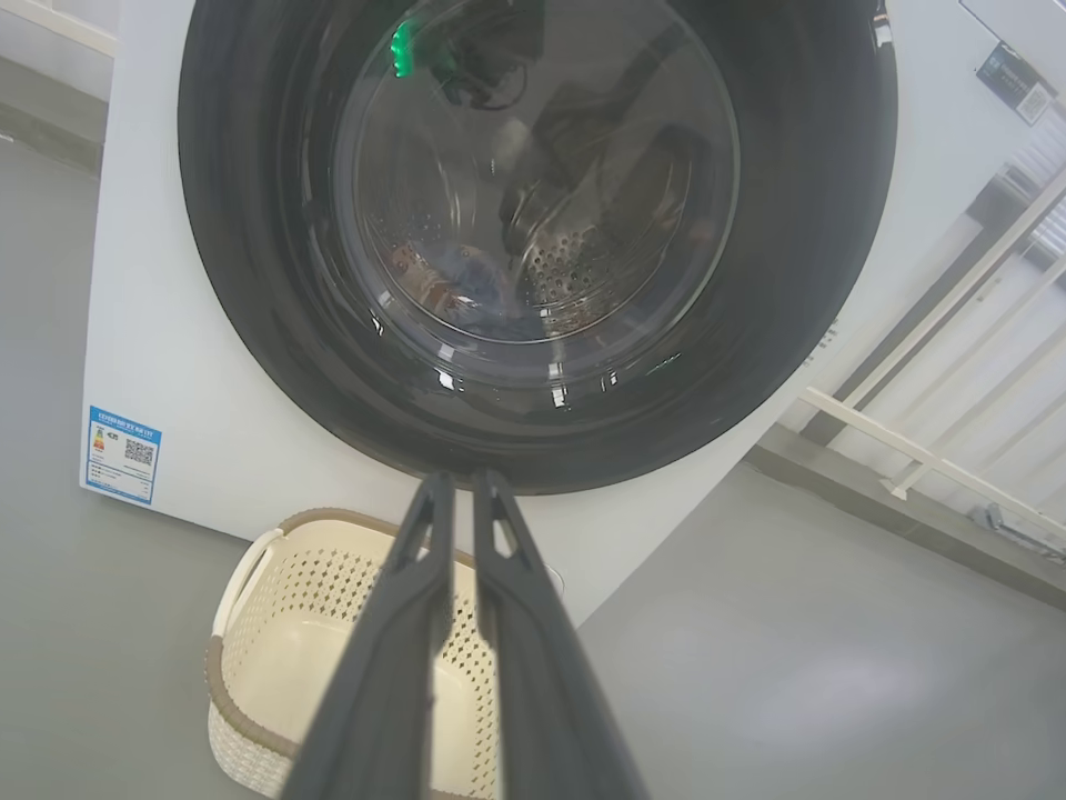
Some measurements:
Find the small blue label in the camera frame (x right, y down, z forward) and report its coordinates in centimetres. [-35.6, 1.5, 52.3]
